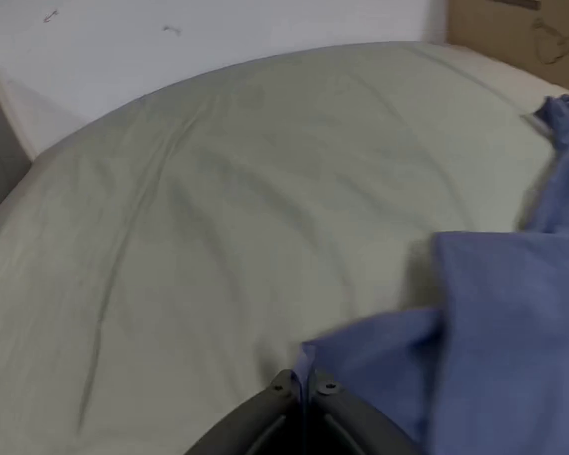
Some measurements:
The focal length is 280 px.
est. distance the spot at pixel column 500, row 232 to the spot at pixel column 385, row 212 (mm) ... 81
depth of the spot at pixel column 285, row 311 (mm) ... 140
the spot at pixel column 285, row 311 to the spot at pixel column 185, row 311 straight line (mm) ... 58
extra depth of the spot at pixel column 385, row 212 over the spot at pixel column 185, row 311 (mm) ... 29
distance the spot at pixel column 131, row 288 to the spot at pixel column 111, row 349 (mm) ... 45
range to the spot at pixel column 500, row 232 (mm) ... 149
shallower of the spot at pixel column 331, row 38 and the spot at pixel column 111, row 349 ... spot at pixel column 111, row 349
